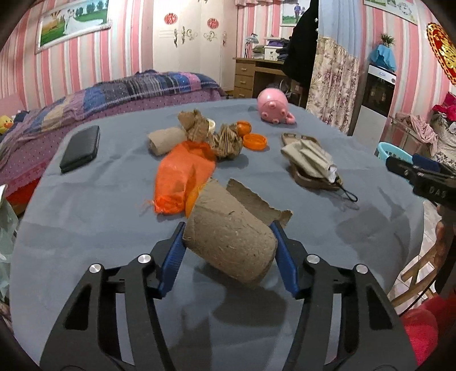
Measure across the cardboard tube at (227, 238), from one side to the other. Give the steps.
Physical size ≈ 4.0 cm
Edge pixels: (209, 264), (249, 211)
Apparent size = √((249 − 209)² + (264 − 211)²) = 66 px
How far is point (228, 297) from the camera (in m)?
0.107
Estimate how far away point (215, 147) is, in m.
0.238
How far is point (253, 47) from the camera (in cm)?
223.8
